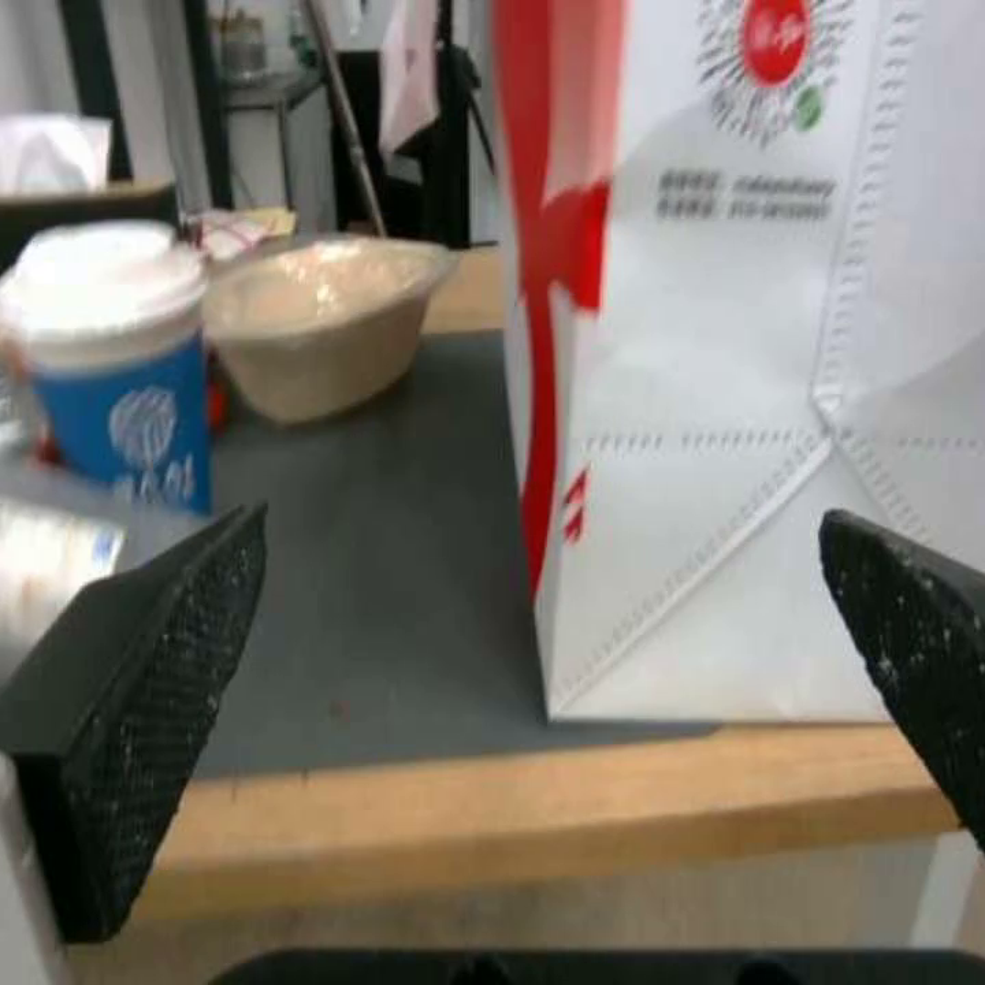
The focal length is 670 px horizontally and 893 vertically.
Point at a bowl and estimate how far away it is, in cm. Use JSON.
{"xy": [342, 333], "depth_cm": 43.7}
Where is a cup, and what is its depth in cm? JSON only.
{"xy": [96, 305], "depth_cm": 28.2}
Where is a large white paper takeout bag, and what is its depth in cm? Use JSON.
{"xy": [821, 237], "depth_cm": 18.5}
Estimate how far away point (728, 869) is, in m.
0.250
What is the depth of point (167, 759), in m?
0.088
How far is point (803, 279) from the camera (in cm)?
19.0
